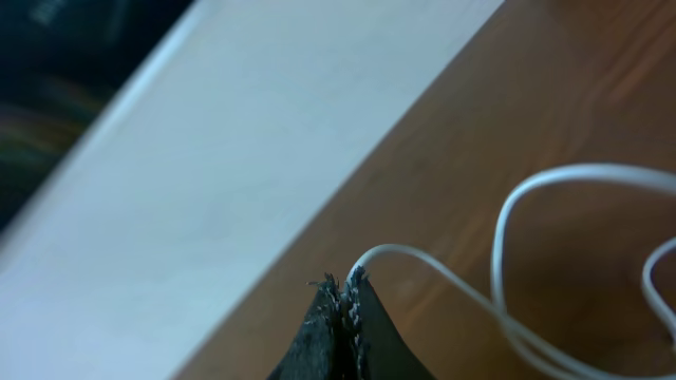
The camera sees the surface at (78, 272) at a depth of 22.9 in.
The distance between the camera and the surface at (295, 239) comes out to 25.5 in.
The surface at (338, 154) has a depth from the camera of 24.7 in.
